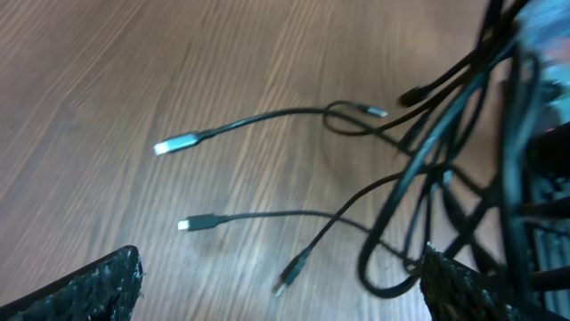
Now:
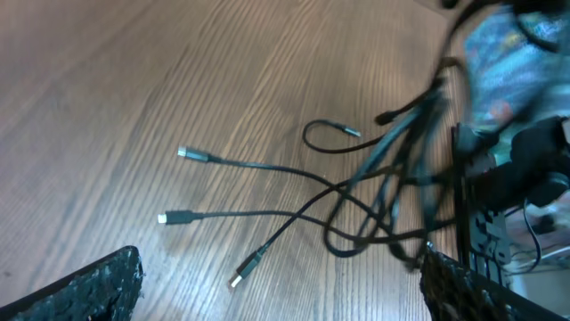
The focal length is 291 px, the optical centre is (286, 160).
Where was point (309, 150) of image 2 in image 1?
[334, 135]
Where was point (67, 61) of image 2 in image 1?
[72, 79]
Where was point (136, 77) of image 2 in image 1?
[142, 83]
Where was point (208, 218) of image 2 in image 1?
[235, 221]
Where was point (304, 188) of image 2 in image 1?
[333, 179]
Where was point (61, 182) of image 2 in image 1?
[84, 205]
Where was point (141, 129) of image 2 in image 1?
[154, 139]
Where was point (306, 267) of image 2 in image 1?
[345, 266]
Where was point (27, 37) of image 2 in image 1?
[31, 59]
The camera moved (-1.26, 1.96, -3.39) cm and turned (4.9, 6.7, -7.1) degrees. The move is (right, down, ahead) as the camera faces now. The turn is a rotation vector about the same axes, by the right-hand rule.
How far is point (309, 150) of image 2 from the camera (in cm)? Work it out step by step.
Same point in image 1: (334, 135)
Lens distortion: small
Corrected for the turn = (334, 135) rotated by (-4.9, -6.7, 7.1) degrees = (301, 164)
Disparity in y = 164 - 150 = 14 px
Pixels from centre = 164 - 160 = 4 px
Depth = (focal length · move down - pixels from centre · move ahead) / disparity = (291 · 1.96 - 4 · (-3.39)) / 14 = (570.36 - (-13.56)) / 14 = 583.92 / 14 = 41.7 cm
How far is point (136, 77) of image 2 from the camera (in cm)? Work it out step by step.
Same point in image 1: (142, 83)
Lens distortion: small
Corrected for the turn = (142, 83) rotated by (-4.9, -6.7, 7.1) degrees = (111, 85)
Disparity in x = 111 - 136 = -25 px
Pixels from centre = 111 - 286 = -175 px
Depth = (focal length · move right - pixels from centre · move ahead) / disparity = (291 · (-1.26) - (-175) · (-3.39)) / (-25) = (-366.66 - 593.25) / (-25) = -959.91 / (-25) = 38.4 cm
